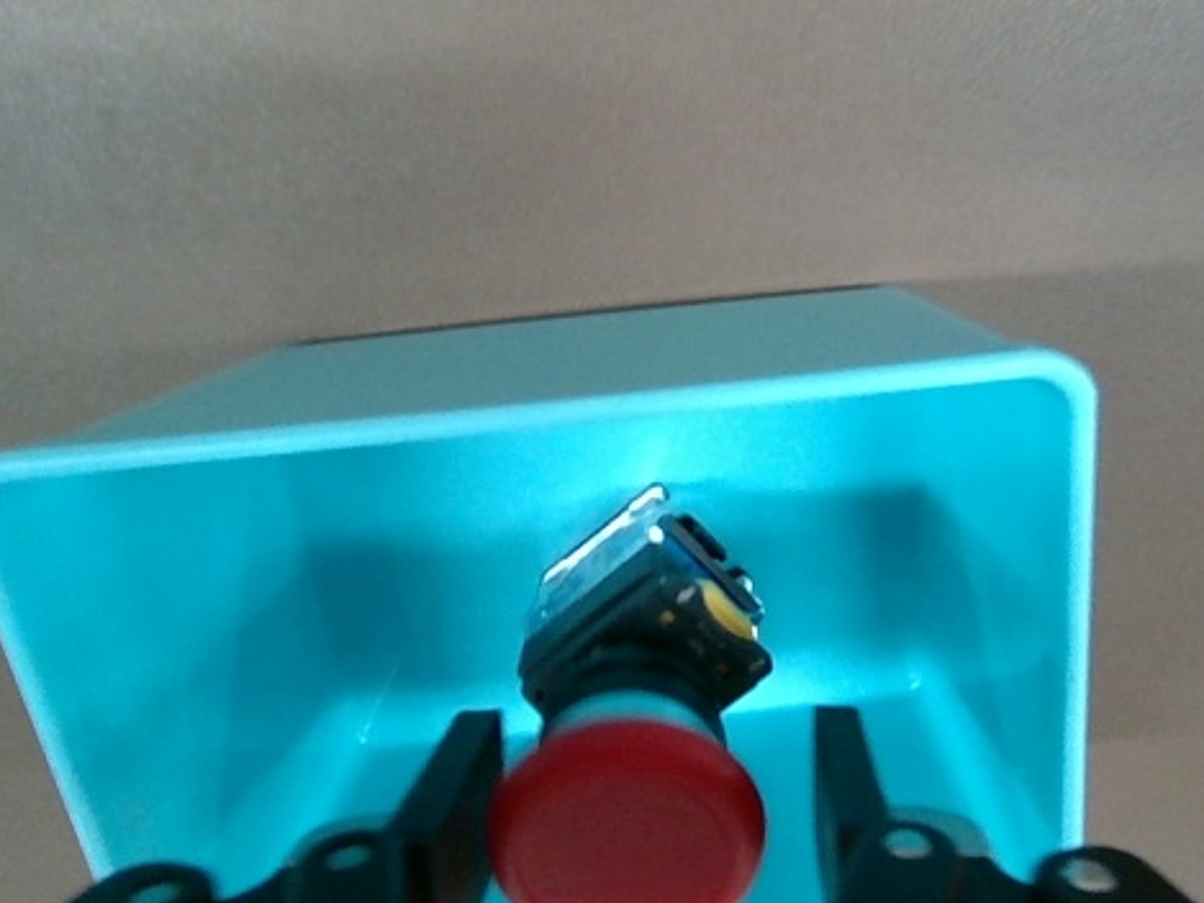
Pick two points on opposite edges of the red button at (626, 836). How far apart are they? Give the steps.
Real span ≈ 3.6 cm
Edges: (489, 836), (763, 836)
Apparent span = 763 − 489 = 274 px
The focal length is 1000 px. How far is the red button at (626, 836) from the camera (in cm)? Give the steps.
Distance from the camera = focal length × real span / apparent span = 1000 × 3.6 / 274 = 13.1 cm
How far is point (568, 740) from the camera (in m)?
0.13
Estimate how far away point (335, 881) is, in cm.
11.0
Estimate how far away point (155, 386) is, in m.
0.19
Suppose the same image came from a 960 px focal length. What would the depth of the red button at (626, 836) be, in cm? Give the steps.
Distance from the camera = focal length × real span / apparent span = 960 × 3.6 / 274 = 12.6 cm
